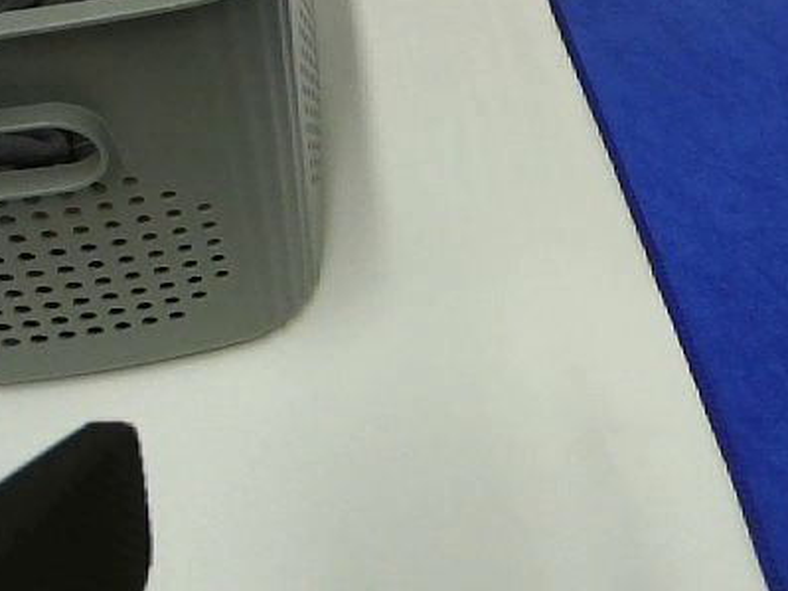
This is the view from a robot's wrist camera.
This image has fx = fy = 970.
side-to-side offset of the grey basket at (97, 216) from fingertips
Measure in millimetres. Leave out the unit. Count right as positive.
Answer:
-130
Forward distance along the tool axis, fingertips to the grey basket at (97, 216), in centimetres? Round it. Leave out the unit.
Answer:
21
